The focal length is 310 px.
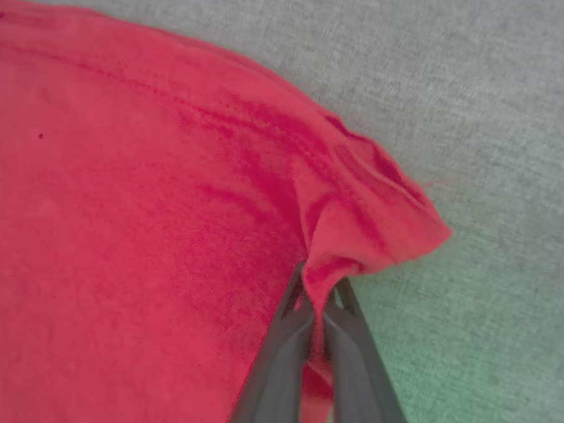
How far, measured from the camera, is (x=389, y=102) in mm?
102

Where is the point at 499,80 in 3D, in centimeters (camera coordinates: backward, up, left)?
(-9.8, 4.4, -7.3)

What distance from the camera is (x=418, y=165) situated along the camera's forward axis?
3.92 inches

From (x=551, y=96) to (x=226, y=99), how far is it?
4.29 inches

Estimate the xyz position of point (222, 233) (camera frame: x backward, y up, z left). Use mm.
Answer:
(-109, -8, 20)

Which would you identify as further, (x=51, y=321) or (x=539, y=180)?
(x=51, y=321)

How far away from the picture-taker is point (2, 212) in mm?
121

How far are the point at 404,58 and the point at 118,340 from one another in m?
0.136

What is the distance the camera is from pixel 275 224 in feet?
0.345

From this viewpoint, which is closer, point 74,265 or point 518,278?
point 518,278

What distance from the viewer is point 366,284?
0.100 meters

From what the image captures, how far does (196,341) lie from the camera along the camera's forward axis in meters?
0.105

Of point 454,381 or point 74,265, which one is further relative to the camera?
point 74,265

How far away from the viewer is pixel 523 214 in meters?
0.094

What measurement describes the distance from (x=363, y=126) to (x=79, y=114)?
10.2cm

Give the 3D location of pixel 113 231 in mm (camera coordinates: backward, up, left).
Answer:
(-115, -7, 59)

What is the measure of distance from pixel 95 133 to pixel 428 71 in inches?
4.67

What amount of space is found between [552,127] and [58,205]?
0.173 metres

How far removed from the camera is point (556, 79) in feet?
0.313

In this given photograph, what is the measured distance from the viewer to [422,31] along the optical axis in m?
0.102

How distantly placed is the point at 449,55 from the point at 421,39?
0.011 meters
